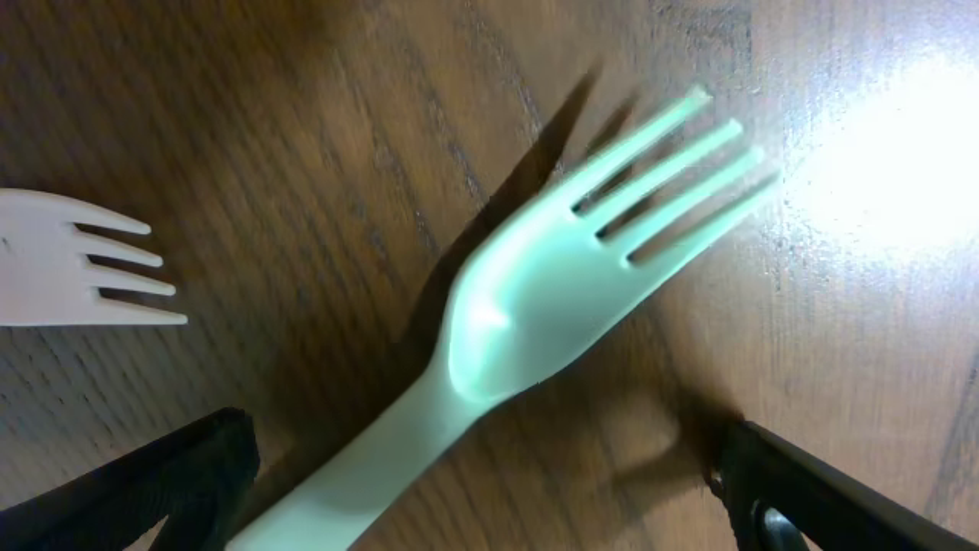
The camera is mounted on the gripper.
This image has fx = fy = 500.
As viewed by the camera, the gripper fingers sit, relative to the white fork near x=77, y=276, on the right.
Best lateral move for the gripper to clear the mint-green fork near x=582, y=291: left.
